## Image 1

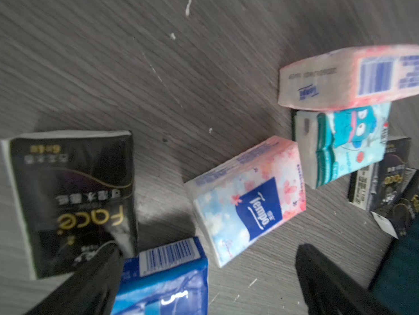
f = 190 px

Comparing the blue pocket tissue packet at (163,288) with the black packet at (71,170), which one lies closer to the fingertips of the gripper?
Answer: The blue pocket tissue packet.
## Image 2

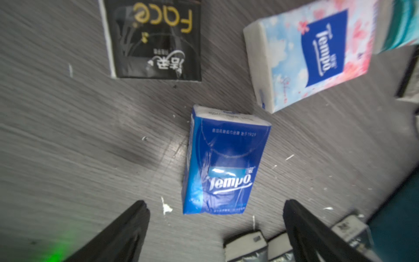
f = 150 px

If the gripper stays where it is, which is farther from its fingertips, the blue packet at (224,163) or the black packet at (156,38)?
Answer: The black packet.
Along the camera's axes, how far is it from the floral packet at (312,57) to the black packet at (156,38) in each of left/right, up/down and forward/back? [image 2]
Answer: 9 cm left, 0 cm up and 1 cm back.
